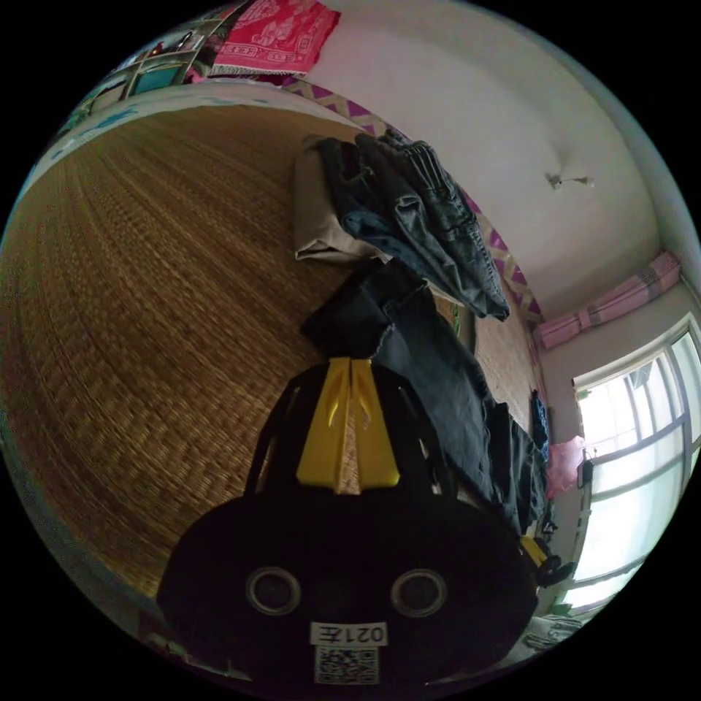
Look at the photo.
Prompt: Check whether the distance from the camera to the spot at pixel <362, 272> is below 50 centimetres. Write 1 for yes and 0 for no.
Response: 1

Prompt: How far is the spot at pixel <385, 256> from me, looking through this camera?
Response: 0.243 metres

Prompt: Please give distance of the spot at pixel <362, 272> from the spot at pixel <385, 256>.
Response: 0.040 metres

